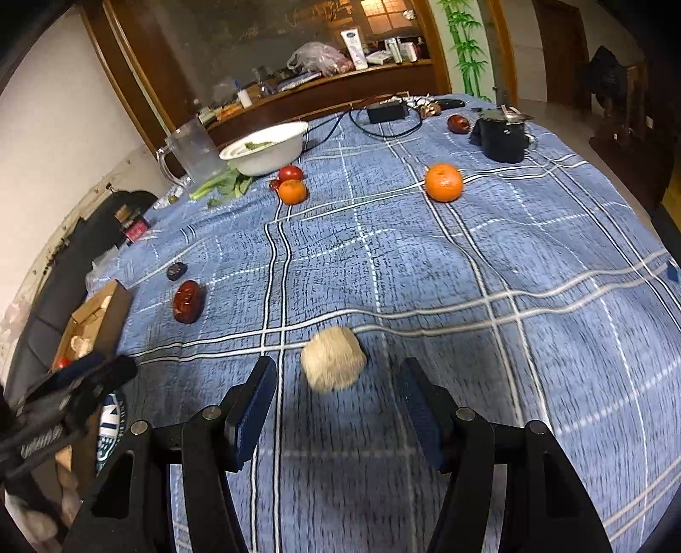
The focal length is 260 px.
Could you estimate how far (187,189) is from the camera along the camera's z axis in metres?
0.523

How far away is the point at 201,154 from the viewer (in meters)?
0.398

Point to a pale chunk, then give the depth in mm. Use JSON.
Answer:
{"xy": [333, 358], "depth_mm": 126}

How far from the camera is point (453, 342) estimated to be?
0.137m

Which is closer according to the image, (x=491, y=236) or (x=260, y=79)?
(x=491, y=236)

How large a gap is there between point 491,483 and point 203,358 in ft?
0.671

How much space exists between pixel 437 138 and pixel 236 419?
15.36 inches

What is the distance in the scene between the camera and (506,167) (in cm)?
21.6

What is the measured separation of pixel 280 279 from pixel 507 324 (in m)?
0.173

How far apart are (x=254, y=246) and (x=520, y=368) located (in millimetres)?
248

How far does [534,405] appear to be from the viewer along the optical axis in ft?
0.319

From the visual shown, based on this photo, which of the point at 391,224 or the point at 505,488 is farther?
the point at 391,224

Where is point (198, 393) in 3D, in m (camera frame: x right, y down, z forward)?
(-0.104, 0.075, 0.168)

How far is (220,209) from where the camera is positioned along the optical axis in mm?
317

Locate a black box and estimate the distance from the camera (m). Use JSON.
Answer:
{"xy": [502, 134], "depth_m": 0.204}

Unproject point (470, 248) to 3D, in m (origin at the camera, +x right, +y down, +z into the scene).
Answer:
(0.099, -0.033, 0.173)

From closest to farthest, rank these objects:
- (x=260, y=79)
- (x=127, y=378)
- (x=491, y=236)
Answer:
1. (x=127, y=378)
2. (x=491, y=236)
3. (x=260, y=79)

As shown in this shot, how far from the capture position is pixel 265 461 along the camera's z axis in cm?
12.5

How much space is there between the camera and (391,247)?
185mm

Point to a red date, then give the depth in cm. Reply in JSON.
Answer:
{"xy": [458, 123], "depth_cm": 28.7}
